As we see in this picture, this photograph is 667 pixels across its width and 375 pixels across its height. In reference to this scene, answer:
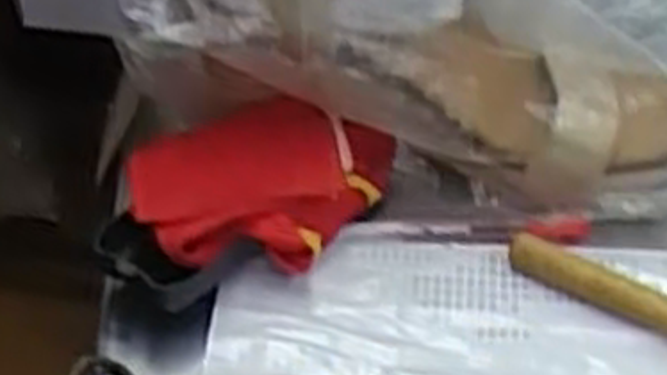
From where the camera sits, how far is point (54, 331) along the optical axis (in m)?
1.658

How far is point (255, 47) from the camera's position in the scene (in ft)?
1.908

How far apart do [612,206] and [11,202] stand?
3.707 ft

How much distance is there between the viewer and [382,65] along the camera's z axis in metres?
0.599

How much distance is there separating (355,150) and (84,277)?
3.392 feet

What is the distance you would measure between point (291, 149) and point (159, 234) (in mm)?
73

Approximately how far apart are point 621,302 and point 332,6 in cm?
17.8

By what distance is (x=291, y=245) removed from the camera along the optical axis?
588mm

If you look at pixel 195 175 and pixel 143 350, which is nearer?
pixel 143 350

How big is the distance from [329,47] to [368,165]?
63 millimetres

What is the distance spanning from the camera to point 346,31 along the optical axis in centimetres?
58.9

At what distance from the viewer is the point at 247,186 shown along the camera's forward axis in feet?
2.088

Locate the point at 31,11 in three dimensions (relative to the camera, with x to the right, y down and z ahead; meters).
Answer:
(-0.159, -0.093, 0.743)

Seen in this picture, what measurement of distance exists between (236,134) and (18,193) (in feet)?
3.376

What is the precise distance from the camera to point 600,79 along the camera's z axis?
59.0cm

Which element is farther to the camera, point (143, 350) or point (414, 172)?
point (414, 172)

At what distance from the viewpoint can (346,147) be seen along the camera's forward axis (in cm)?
60.7

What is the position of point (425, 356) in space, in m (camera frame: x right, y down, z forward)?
(0.038, 0.071, 0.567)

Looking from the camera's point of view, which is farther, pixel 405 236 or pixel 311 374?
pixel 405 236

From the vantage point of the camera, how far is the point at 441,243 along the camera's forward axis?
2.013ft

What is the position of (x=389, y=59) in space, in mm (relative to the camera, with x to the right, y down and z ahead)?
(25, -56, 595)
